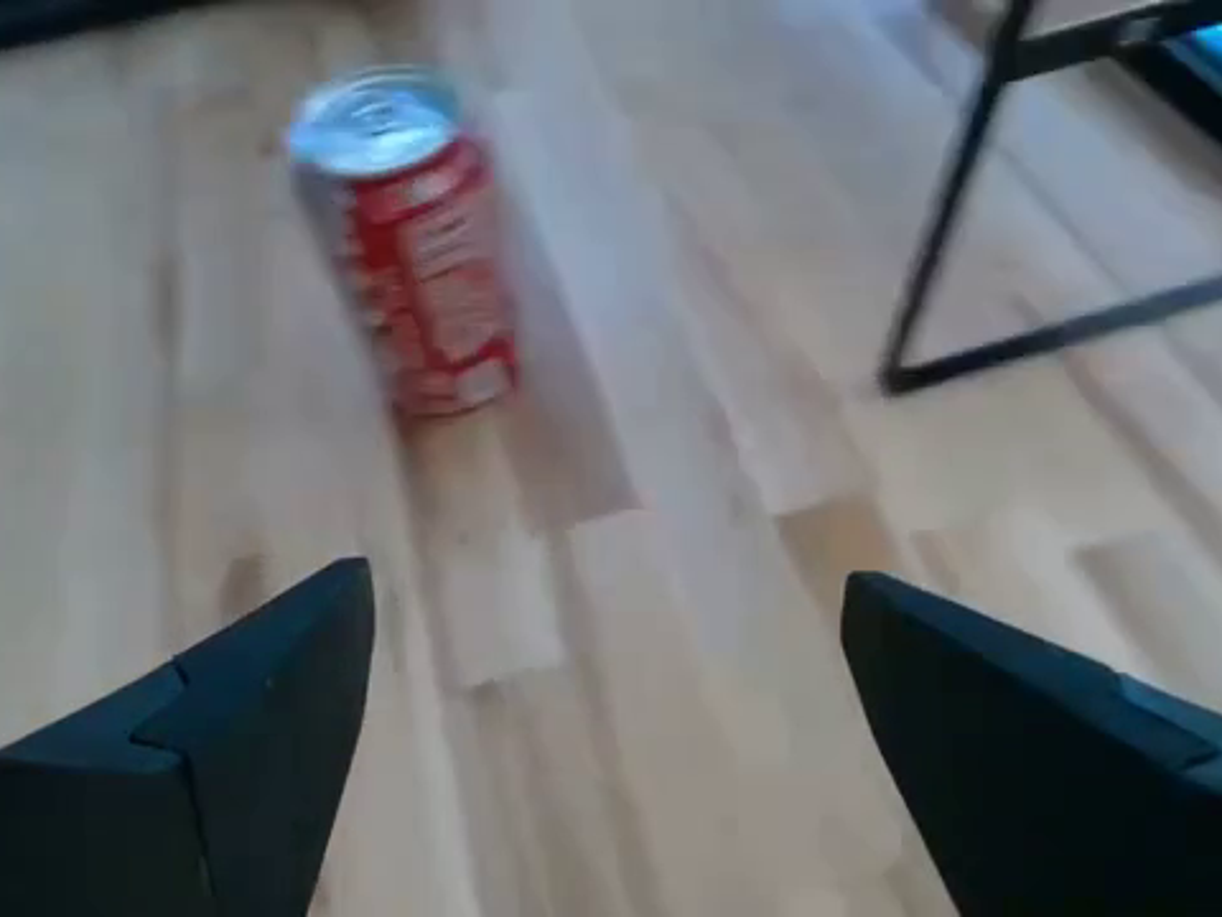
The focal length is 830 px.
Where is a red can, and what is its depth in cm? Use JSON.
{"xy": [421, 243], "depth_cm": 26.2}
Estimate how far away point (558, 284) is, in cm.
38.1
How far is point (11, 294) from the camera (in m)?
0.411
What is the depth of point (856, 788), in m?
0.253
